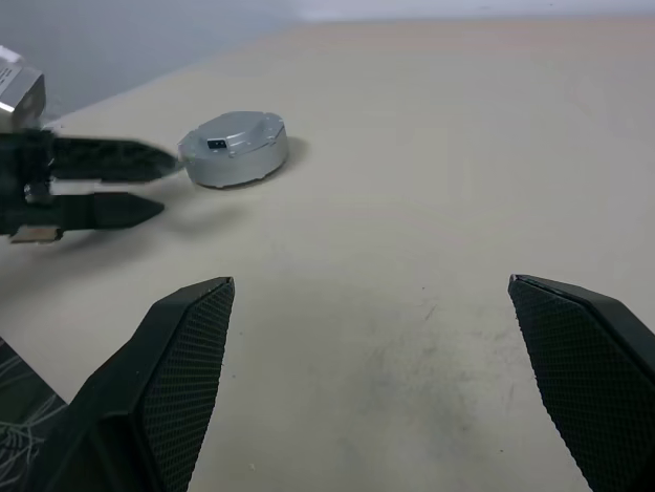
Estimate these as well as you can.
point column 142, row 209 distance to camera	29 centimetres
sensor-to-point column 55, row 154 distance	24 centimetres
nearer the camera, point column 173, row 389 or point column 96, row 217	point column 173, row 389
viewer distance to point column 629, row 448	6 centimetres
point column 23, row 195 vs point column 173, row 357 depth delta	17 centimetres
